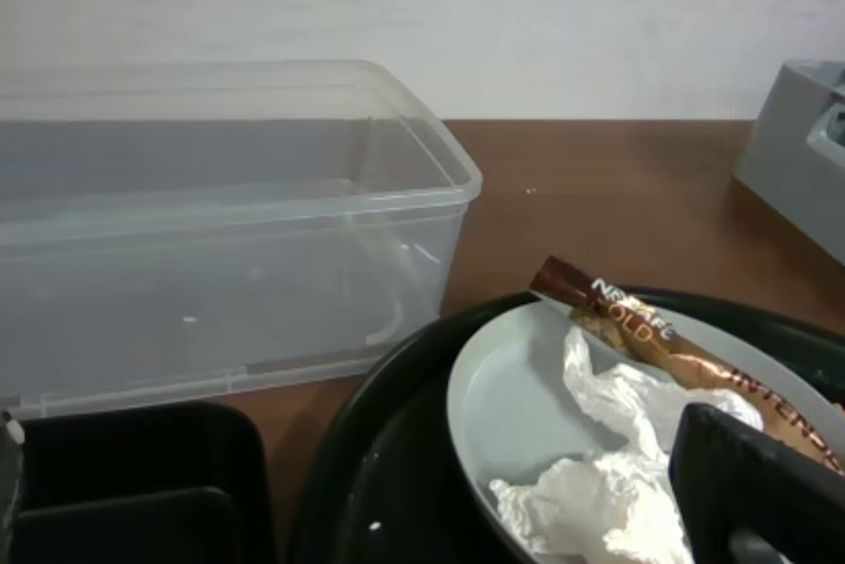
**Question:** how far should the hand go to the side and up or down to be in front of the shallow black tray at pixel column 142, row 476
Roughly is fine.
**Answer:** 8 centimeters left, 15 centimeters down

**Question:** Left or right: where is the round black tray at pixel column 389, row 521 relative to the jaws?
**Answer:** Right

**Question:** what's the forward distance to the round black tray at pixel column 389, row 521 from the fingertips along the gripper's axis
Roughly is fine.
**Answer:** 12 centimeters

**Question:** Approach-axis distance from fingertips to the shallow black tray at pixel column 142, row 476, please. Roughly is fine.
**Answer:** 12 centimeters

